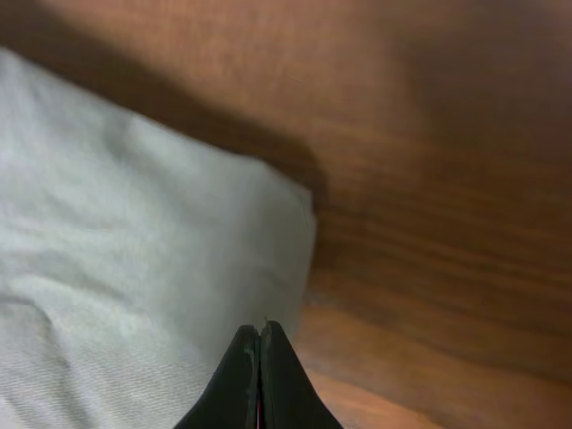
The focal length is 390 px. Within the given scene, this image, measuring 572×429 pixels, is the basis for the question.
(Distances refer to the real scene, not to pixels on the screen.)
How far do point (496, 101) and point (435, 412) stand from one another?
0.426ft

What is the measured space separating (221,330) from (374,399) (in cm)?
6.9

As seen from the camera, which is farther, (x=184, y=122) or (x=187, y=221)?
(x=184, y=122)

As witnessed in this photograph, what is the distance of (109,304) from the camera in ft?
0.452

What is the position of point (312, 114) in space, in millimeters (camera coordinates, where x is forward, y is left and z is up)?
(169, -11, 43)

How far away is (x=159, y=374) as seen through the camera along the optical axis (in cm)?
12.8

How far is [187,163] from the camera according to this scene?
14.3 centimetres

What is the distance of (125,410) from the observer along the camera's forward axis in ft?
0.417

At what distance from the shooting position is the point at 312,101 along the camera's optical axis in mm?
170

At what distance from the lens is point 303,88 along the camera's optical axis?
0.171 metres

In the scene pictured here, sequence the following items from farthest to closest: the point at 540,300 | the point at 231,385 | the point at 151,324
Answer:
the point at 540,300
the point at 151,324
the point at 231,385

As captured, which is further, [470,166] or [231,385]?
[470,166]

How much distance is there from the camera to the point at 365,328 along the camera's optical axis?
0.513ft

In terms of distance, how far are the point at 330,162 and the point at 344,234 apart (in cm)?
3.1

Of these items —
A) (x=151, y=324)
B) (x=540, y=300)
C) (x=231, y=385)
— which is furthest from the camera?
(x=540, y=300)

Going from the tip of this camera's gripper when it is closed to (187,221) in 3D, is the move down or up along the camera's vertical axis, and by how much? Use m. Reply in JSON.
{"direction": "up", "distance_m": 0.032}

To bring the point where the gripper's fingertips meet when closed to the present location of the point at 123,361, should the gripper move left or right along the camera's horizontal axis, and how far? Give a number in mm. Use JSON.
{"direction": "left", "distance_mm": 50}

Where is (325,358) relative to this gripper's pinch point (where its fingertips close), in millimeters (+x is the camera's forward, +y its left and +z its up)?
(60, -22, -23)

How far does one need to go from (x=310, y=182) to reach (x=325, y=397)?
0.086 m

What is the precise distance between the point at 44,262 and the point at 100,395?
2.17 inches

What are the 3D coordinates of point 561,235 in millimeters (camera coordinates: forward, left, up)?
(162, -111, -8)

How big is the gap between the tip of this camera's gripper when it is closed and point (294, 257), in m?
0.054

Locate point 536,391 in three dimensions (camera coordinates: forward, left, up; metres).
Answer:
(0.154, -0.096, -0.068)

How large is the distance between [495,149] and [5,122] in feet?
0.662

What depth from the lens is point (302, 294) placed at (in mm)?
150

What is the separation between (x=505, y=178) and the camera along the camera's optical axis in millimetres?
165
